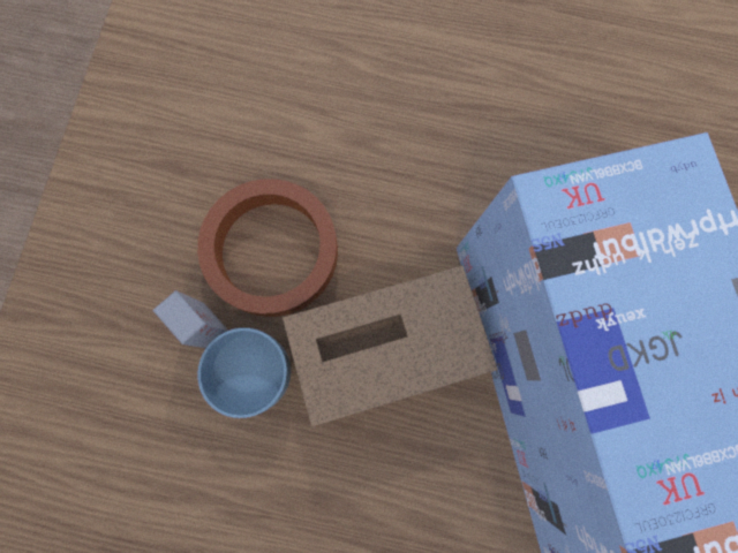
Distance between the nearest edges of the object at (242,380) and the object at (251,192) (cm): 1.2
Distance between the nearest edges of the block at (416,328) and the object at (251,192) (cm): 0.8
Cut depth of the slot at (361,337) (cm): 2.5
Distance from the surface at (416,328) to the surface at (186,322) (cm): 14.6
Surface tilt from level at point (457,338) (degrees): 0
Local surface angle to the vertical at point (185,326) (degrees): 90
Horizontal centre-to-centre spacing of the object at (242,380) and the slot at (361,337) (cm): 8.2
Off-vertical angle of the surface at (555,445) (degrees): 0
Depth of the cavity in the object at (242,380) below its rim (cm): 2.6
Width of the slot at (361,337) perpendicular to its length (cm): 1.6
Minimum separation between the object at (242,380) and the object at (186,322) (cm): 0.5
